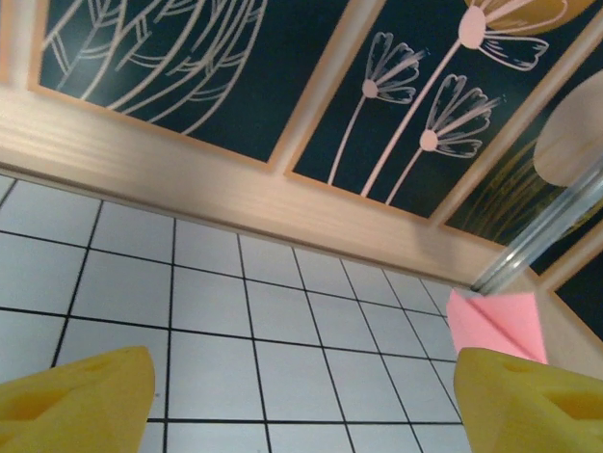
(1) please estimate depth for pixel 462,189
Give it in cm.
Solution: 72.1cm
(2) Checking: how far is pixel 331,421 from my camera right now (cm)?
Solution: 42.1cm
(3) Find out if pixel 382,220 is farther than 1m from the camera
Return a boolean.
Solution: false
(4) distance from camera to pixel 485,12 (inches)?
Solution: 20.5in
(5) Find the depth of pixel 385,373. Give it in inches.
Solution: 20.6in
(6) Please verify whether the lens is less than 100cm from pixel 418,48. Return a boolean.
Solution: true
